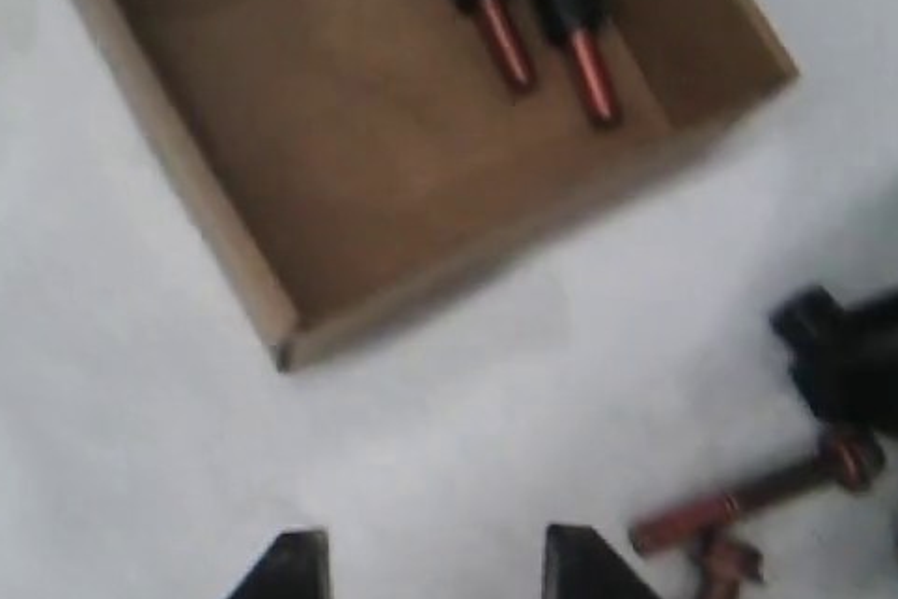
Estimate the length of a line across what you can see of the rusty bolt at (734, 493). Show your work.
Actual size ~ 6.3 cm
Edges: (650, 518), (881, 450)
Apparent size = sqrt((881 - 650)**2 + (518 - 450)**2) = 241 px
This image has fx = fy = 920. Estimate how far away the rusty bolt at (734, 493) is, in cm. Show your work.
Depth = focal length * actual size / apparent size = 920 * 6.3 / 241 = 24.0 cm
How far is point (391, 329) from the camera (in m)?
0.24
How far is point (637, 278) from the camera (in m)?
0.26
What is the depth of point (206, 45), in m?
0.24
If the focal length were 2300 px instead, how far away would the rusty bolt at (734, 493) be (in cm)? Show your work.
Depth = focal length * actual size / apparent size = 2300 * 6.3 / 241 = 60.1 cm
